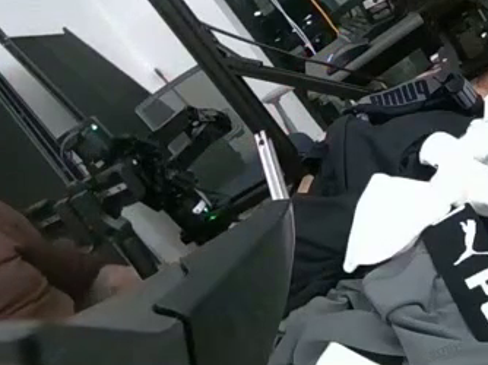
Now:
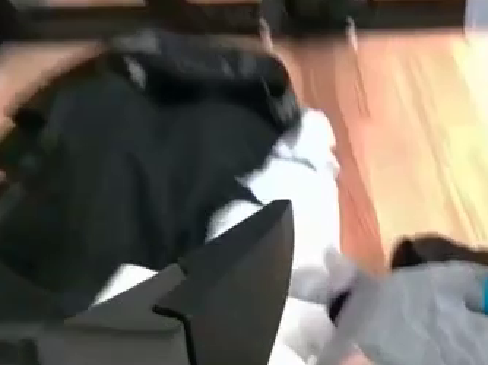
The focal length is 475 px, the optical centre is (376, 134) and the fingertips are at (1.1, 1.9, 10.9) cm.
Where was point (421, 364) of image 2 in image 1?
out of view
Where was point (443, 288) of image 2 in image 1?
out of view
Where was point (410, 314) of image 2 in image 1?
out of view
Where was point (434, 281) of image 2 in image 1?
out of view
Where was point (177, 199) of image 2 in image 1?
[396, 143]
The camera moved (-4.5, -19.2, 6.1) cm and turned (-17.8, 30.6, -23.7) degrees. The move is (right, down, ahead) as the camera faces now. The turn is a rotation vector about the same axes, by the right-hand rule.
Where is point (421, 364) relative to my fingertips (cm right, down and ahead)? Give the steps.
In image 1: out of view, so can't triangulate
Depth by eye ≈ 25.6 cm
Right of the camera = (x - centre x) · depth / focal length = (421 - 376) · 25.6 / 475 = 2.4 cm
Down from the camera = (y - centre y) · depth / focal length = (364 - 134) · 25.6 / 475 = 12.4 cm
Offset = (right, down, depth) - fingertips = (2.4, 12.4, 25.6) - (1.1, 1.9, 10.9) = (1.3, 10.5, 14.7) cm
Between the fingers? no
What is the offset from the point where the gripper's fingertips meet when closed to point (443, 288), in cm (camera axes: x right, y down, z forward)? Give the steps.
In image 1: out of view, so can't triangulate
Depth by eye ≈ 29.8 cm
Right of the camera = (x - centre x) · depth / focal length = (443 - 376) · 29.8 / 475 = 4.2 cm
Down from the camera = (y - centre y) · depth / focal length = (288 - 134) · 29.8 / 475 = 9.7 cm
Offset = (right, down, depth) - fingertips = (4.2, 9.7, 29.8) - (1.1, 1.9, 10.9) = (3.1, 7.8, 18.9) cm
Between the fingers? no
